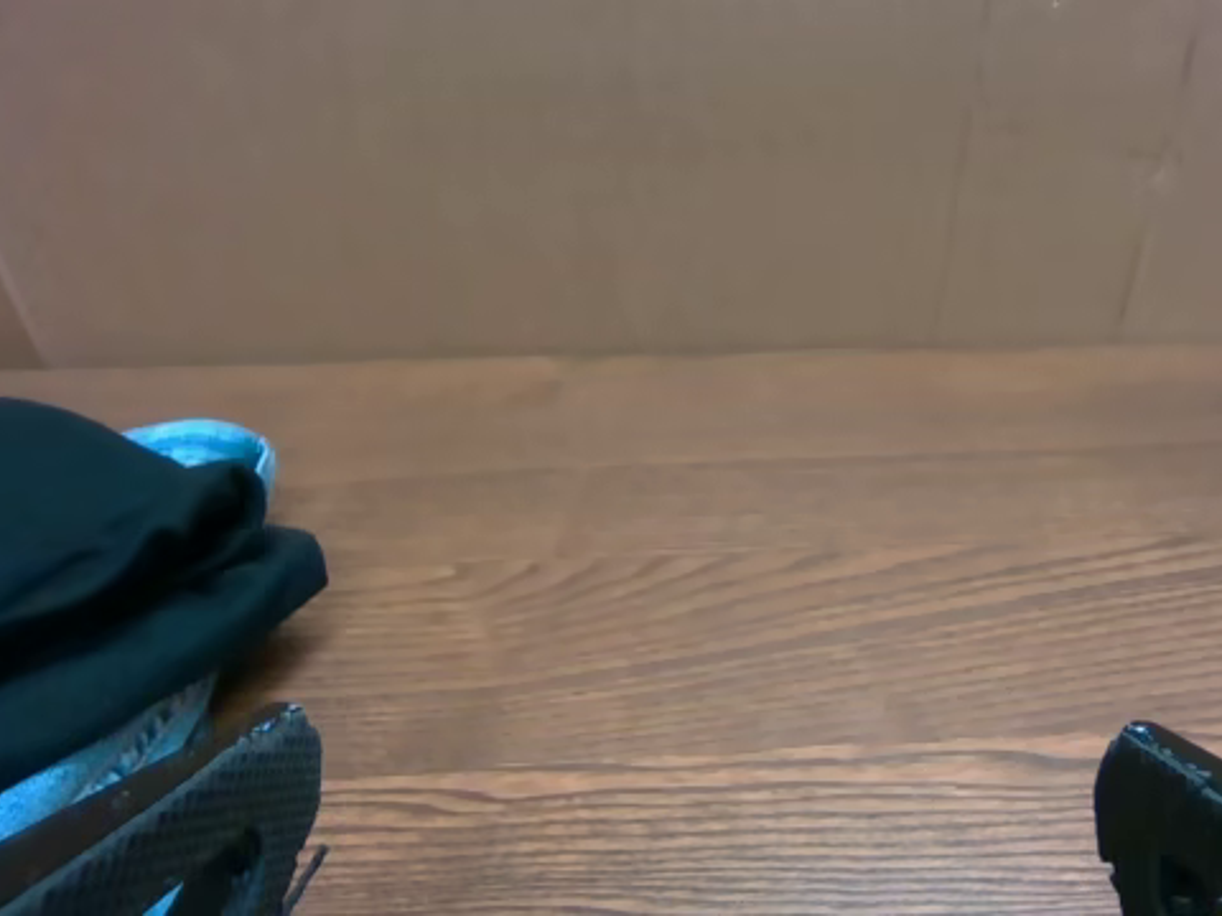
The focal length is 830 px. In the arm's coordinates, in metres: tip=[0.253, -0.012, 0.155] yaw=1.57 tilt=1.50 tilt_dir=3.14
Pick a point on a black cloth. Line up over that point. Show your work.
Black cloth: pixel (98, 568)
Where the gripper would land: below the image
Offset right in the image ~ -0.188 m
Offset up in the image ~ 0.135 m
Image right, in the arm's axes = (cos(yaw), sin(yaw)) = (cos(1.57), sin(1.57)) = (0.001, 1.000)
Image up, in the arm's axes = (-sin(yaw), cos(yaw)) = (-1.000, 0.001)
Move = offset right * image right + offset up * image up = -0.188 * (0.001, 1.000) + 0.135 * (-1.000, 0.001) = (-0.135, -0.188) m
New position = tip + move = (0.253, -0.012) + (-0.135, -0.188) = (0.118, -0.200) m
Length of the move = sqrt((-0.135)**2 + (-0.188)**2) = 0.231 m
Lined up already (within 0.02 m)? 0.231 >= 0.02, so no
